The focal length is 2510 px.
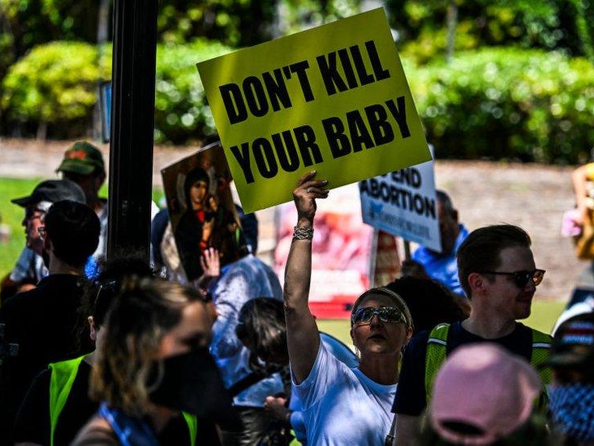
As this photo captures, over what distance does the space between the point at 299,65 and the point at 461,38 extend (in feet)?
190

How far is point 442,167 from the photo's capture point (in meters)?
44.9

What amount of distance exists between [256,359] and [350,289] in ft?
38.3

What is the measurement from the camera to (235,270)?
12.9m

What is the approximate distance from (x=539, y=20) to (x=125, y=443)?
59172mm

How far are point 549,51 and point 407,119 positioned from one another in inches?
2233

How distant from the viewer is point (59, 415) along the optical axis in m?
7.02

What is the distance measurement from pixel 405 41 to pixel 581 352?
63291mm

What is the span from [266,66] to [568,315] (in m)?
8.85

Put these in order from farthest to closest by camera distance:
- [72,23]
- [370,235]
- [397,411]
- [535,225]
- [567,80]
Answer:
1. [72,23]
2. [567,80]
3. [535,225]
4. [370,235]
5. [397,411]

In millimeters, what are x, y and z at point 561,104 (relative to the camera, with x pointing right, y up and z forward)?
(4784, 2139, 45215)

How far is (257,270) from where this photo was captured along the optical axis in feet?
42.6

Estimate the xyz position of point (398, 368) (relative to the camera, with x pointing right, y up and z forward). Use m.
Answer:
(0.39, -0.56, 9.63)

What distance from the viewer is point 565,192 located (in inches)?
1545

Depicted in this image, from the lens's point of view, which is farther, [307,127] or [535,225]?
[535,225]

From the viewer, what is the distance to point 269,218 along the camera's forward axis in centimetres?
3388

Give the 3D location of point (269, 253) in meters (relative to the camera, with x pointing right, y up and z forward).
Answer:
(-0.29, -0.32, 26.30)

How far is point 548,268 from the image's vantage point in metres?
29.3

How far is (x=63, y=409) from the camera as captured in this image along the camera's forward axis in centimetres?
703

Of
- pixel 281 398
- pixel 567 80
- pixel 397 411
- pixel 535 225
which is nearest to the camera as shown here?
pixel 397 411

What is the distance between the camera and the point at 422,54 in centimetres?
6690

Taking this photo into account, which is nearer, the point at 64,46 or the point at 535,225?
the point at 535,225

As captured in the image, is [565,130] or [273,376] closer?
[273,376]
